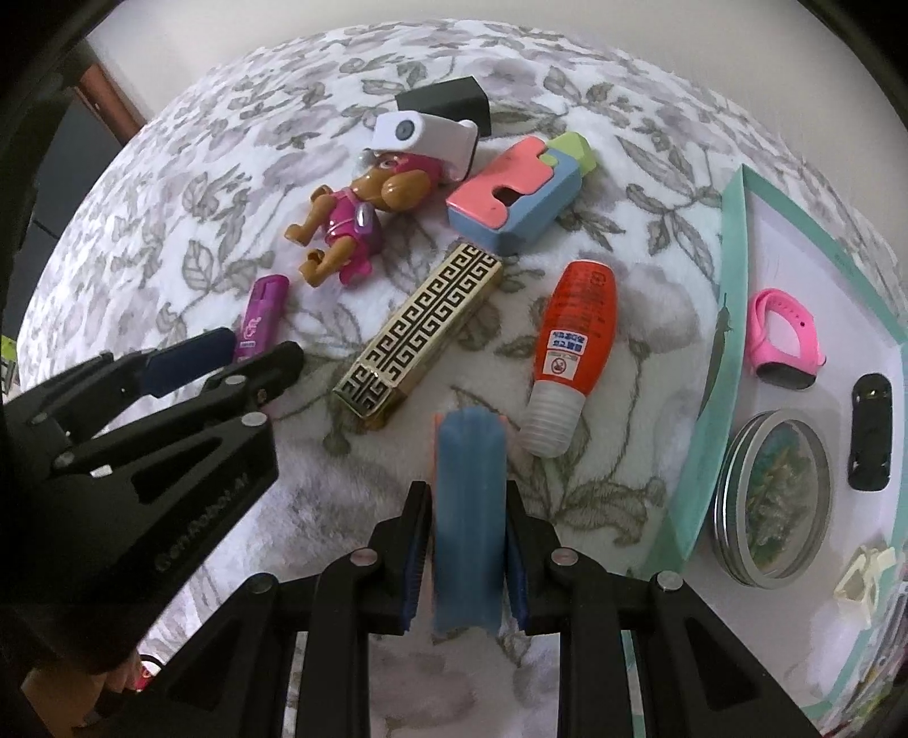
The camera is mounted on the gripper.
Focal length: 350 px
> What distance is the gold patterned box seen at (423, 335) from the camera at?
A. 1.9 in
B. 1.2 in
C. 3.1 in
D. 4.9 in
D
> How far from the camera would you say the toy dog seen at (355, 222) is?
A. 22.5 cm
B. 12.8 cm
B
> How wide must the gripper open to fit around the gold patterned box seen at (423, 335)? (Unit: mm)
22 mm.
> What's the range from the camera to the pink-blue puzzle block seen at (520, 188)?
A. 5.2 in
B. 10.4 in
A
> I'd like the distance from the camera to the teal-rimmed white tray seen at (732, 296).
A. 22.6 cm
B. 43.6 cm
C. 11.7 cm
C
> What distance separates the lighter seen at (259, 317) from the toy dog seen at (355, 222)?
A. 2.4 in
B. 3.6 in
A
